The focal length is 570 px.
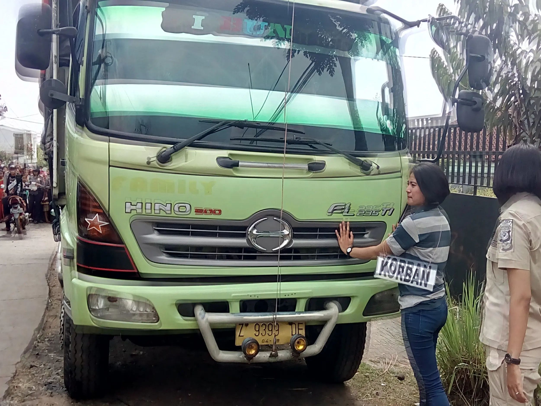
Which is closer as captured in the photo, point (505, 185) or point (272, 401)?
point (505, 185)

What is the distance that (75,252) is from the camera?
3.27 metres

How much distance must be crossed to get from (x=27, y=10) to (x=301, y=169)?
6.21 feet

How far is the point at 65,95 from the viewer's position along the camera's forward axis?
3.31 meters

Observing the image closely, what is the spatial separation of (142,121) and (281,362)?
2.42 m

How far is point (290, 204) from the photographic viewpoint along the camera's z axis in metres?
3.27

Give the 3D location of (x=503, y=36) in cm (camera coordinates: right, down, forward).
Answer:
(166, -119, 405)

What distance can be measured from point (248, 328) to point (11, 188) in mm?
12579

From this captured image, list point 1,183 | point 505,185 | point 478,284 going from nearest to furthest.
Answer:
point 505,185 → point 478,284 → point 1,183

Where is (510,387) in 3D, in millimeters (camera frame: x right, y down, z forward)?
(969, 745, 2295)

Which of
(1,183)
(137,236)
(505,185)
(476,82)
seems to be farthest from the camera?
(1,183)

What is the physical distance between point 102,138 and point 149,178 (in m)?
0.34

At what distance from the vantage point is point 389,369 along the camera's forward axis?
462 centimetres

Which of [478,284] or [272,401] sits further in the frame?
[478,284]

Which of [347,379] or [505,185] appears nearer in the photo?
[505,185]

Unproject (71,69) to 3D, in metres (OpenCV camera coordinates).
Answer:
(-1.21, -0.81, 3.54)

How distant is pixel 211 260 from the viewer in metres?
3.22

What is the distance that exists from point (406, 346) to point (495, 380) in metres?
0.76

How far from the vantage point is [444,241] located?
3038 mm

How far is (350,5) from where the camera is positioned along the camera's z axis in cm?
377

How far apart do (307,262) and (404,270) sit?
59cm

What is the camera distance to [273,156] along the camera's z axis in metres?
3.27

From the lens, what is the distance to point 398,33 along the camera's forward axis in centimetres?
389
